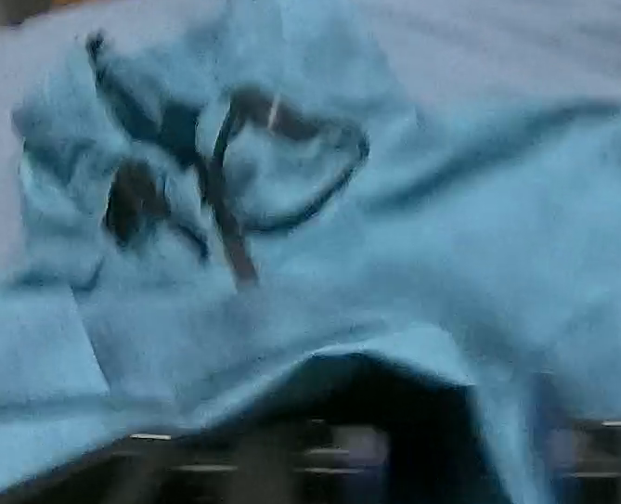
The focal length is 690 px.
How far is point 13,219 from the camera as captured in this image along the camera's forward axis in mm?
489

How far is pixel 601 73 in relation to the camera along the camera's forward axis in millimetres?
502

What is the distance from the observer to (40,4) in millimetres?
2017

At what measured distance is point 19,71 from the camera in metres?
0.787

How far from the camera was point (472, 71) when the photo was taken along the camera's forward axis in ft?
1.816

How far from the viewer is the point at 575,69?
522 millimetres

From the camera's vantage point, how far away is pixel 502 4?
679 millimetres
